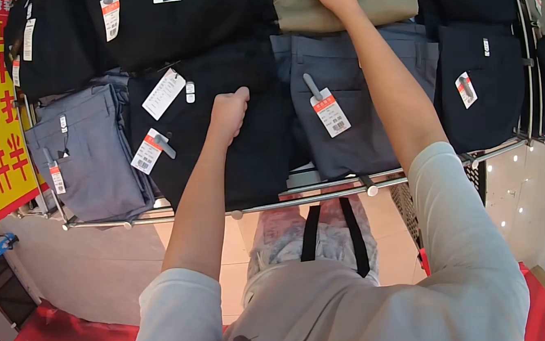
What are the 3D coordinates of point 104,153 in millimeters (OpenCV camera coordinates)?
(-382, -32, 479)

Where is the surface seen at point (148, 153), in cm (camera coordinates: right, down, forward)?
(-25.8, -3.3, 47.7)

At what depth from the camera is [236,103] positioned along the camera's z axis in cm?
43.7

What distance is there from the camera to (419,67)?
0.44 m

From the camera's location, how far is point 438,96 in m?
0.47

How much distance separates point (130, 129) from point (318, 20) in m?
0.44

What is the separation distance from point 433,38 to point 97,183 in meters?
0.85

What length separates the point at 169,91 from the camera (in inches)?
17.99

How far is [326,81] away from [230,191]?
289 millimetres

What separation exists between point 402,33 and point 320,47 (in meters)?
0.20

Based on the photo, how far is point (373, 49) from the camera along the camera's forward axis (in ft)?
1.05

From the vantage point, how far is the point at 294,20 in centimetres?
41.7

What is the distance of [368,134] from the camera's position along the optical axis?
478 millimetres

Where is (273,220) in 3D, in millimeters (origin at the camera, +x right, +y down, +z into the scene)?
(3, 153, 757)

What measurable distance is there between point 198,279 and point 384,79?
0.35 metres

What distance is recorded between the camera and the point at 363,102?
462 millimetres

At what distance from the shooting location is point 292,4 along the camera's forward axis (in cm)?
41.3
